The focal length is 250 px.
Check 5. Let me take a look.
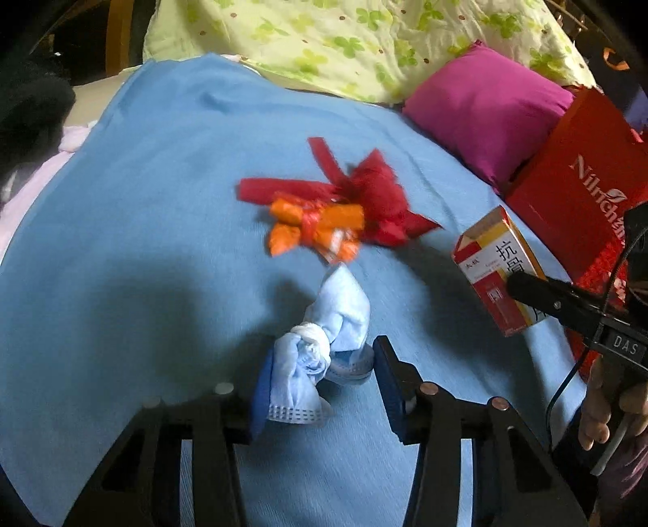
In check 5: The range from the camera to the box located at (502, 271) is 13 cm.
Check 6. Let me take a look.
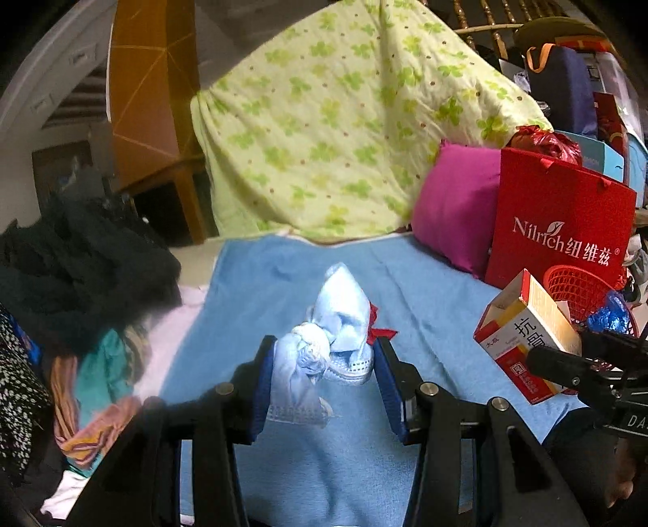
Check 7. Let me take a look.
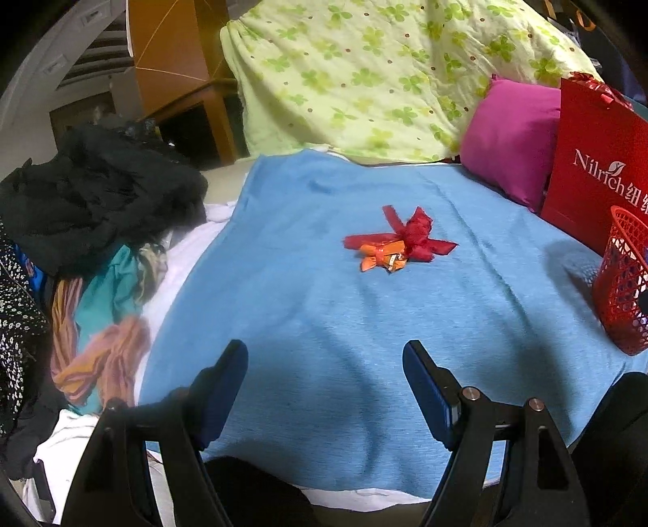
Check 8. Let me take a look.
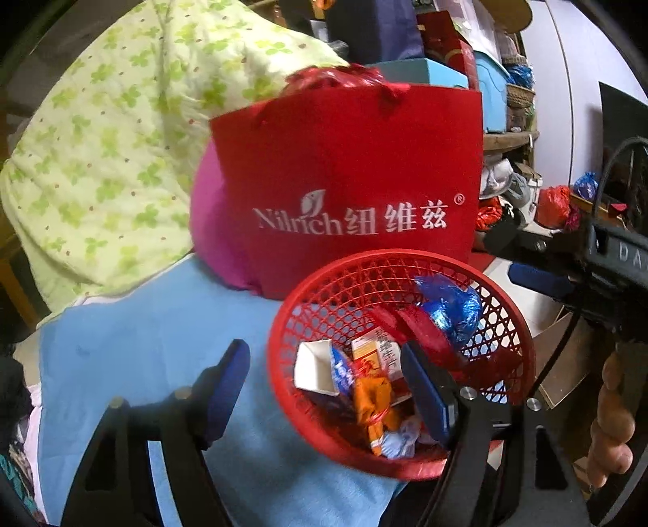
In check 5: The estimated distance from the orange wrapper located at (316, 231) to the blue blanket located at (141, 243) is 13 cm.
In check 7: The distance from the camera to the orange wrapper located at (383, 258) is 35 cm.
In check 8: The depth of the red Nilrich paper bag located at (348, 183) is 25 cm.
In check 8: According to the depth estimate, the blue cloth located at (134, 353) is 39 cm from the camera.
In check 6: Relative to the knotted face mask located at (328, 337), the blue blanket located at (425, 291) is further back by 43 cm.
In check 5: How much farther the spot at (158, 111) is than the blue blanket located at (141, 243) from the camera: 13 cm.
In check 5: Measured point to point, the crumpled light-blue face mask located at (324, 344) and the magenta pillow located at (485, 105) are 52 cm apart.
